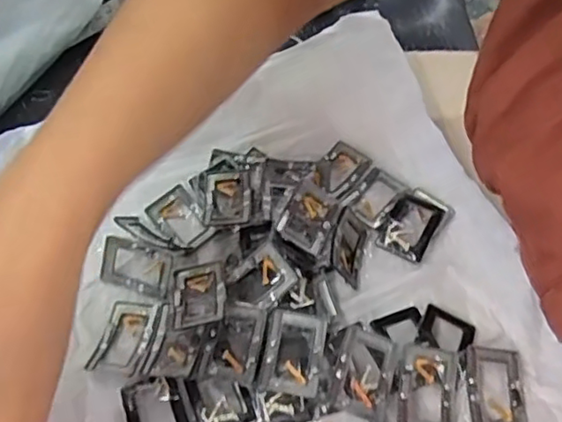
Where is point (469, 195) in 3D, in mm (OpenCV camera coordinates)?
(115, -10, 371)

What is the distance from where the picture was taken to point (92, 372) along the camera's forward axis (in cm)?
31.2

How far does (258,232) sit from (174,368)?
0.090 m

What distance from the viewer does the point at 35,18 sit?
44.4 cm

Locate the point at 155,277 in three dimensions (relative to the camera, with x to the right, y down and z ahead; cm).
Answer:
(-7.1, 3.7, 34.3)

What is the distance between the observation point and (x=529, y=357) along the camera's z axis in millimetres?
328

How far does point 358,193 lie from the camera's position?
38.7 centimetres

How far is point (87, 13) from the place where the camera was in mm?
489

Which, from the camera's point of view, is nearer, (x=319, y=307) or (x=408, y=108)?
(x=319, y=307)

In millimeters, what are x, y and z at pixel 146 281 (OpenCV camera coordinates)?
(-77, 39, 344)

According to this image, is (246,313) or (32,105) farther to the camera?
(32,105)

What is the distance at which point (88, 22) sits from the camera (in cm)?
49.4

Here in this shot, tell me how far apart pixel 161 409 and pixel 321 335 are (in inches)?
3.44

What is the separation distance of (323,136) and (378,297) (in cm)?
12.2

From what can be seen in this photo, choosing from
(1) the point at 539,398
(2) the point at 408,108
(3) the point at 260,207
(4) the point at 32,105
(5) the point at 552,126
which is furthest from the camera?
(4) the point at 32,105

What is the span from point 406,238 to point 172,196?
144mm

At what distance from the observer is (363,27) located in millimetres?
424

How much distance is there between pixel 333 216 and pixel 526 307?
0.116 metres

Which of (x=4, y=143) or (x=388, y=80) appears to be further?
(x=388, y=80)

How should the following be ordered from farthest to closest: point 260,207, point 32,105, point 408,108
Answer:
point 32,105, point 408,108, point 260,207

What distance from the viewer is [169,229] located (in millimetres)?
365

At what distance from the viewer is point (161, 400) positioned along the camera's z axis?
0.999 feet

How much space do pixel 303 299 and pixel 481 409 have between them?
10.2 centimetres
